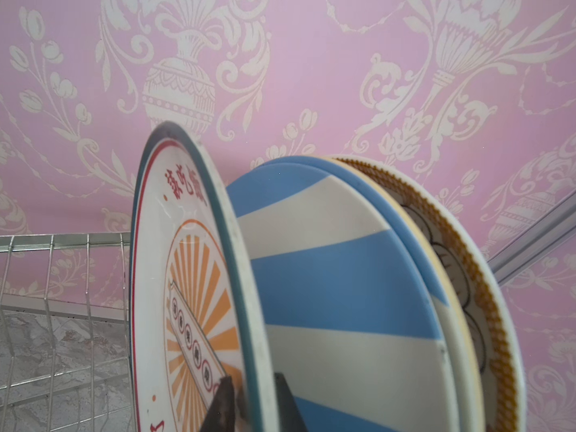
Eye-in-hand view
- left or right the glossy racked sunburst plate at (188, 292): left
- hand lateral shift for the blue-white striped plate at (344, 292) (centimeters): right 4
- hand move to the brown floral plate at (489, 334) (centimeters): right 8, up 2, forward 1
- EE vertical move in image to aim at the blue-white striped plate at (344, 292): up
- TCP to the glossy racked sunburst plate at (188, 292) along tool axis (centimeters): 6
